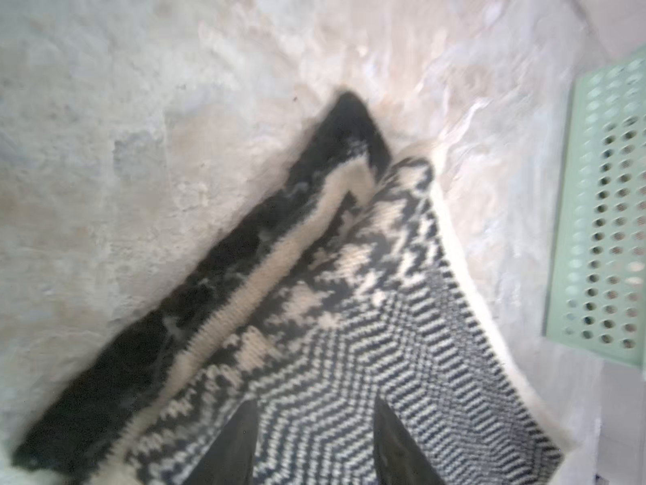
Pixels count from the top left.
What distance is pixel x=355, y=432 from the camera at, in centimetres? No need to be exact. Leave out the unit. 15
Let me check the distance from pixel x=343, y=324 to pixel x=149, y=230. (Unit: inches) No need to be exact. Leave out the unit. 4
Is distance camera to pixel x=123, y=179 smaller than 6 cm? no
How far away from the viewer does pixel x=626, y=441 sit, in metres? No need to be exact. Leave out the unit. 0.51
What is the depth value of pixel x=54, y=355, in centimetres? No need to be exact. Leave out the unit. 9
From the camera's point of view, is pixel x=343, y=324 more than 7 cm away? yes
